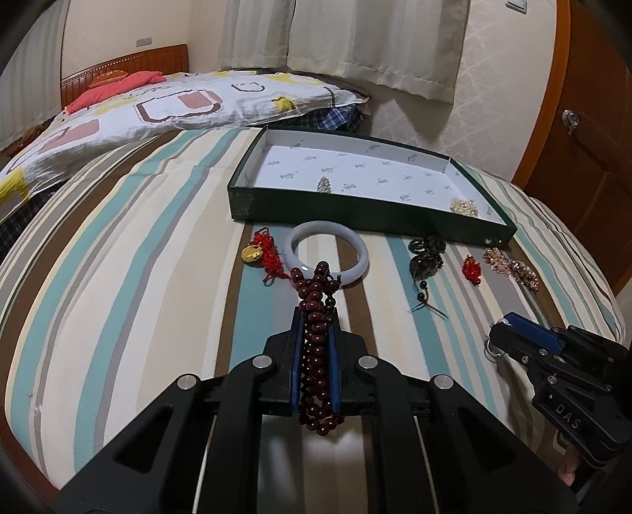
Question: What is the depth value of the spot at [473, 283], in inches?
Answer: 7.8 in.

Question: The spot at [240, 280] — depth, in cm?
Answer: 16.9 cm.

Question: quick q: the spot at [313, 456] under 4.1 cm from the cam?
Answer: No.

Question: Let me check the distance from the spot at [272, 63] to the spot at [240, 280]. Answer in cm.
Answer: 140.6 cm.

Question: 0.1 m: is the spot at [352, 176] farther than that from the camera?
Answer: Yes.

